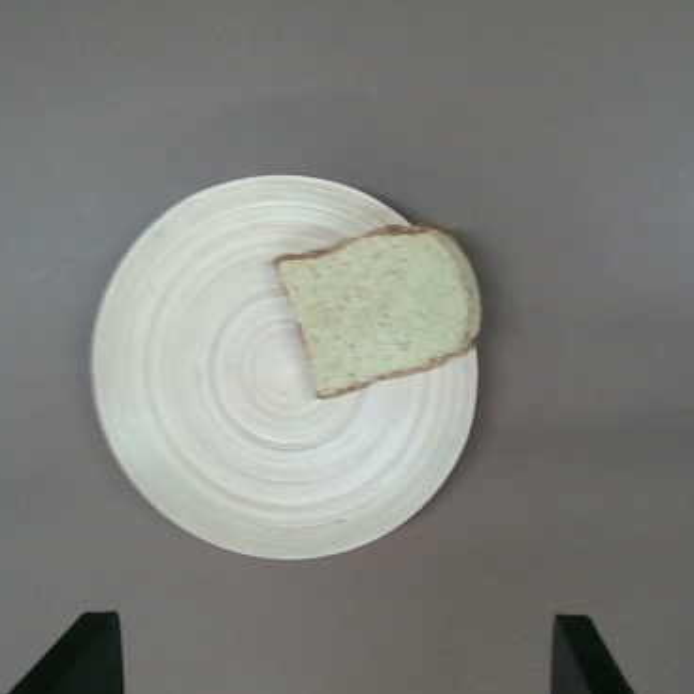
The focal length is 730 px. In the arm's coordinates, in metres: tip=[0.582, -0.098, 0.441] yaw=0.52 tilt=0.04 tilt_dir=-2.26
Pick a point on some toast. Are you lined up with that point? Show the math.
Toast: pixel (381, 312)
Going straight down, the gripper lands at: (390, 405)
Gap right in the picture ≈ -0.005 m
Gap up in the picture ≈ 0.074 m
Picture right, in the arm's axes = (cos(yaw), sin(yaw)) = (cos(0.52), sin(0.52)) = (0.868, 0.497)
Picture up, in the arm's axes = (-sin(yaw), cos(yaw)) = (-0.497, 0.868)
Move = gap right * picture right + gap up * picture up = -0.005 * (0.868, 0.497) + 0.074 * (-0.497, 0.868) = (-0.041, 0.062) m
New position = tip + move = (0.582, -0.098) + (-0.041, 0.062) = (0.541, -0.036) m
Distance to move = sqrt((-0.041)^2 + 0.062^2) = 0.074 m
Lined up (within 0.02 m)? 0.074 >= 0.02, so no
